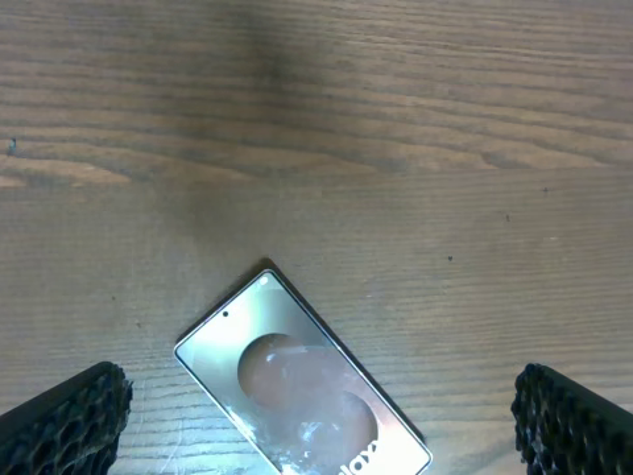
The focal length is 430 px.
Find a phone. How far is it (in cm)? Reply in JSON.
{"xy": [261, 354], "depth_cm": 25.9}
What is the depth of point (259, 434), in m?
0.26
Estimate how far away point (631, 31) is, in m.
0.34
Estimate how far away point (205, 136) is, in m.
0.27
